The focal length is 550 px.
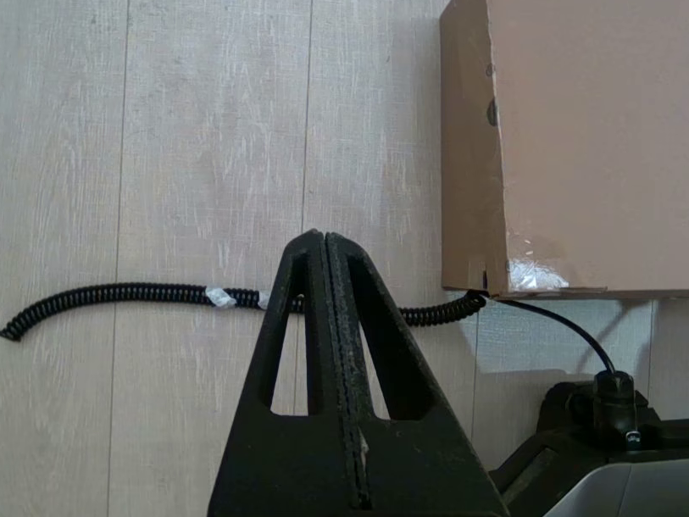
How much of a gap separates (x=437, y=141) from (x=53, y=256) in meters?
0.462

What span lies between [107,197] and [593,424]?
53.2 cm

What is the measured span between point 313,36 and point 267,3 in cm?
6.6

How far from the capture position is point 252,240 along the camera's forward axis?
0.632m

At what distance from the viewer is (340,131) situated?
652mm

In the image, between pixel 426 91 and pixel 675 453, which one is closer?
pixel 675 453

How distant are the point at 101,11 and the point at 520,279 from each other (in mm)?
536

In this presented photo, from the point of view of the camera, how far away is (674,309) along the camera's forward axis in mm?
707

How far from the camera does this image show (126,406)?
0.602 meters

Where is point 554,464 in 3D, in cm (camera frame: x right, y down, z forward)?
(16.1, 16.1, 44.8)

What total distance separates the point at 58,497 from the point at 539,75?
674mm

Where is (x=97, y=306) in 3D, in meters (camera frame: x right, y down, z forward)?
(-0.283, 0.054, 0.599)

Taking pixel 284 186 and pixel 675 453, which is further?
pixel 284 186

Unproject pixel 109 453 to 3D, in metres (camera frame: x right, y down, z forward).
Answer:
(-0.270, 0.223, 0.597)

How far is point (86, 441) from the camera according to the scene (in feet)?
1.948

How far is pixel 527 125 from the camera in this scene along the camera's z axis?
21.03 inches

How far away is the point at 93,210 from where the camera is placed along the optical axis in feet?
1.977

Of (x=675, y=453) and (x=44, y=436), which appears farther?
(x=44, y=436)

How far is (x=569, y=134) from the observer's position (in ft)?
1.778

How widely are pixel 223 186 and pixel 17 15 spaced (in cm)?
30.4

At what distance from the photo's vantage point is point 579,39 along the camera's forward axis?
55.7cm
